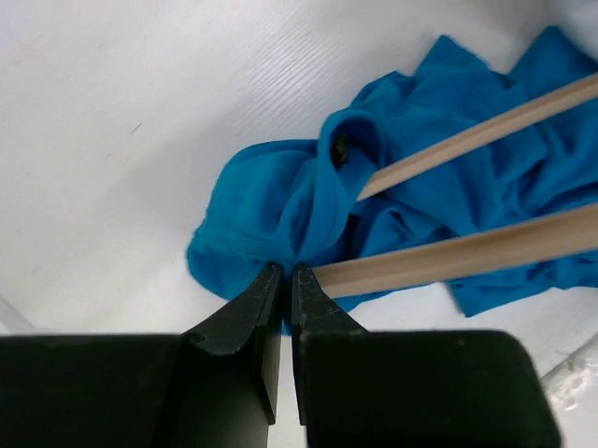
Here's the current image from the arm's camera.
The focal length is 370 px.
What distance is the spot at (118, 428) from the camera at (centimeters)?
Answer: 2.9
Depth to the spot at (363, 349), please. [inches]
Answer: 1.3
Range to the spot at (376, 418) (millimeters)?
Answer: 30
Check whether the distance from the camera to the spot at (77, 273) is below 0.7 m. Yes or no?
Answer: yes
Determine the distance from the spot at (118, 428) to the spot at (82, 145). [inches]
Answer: 12.8
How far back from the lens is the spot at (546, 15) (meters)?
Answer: 0.297
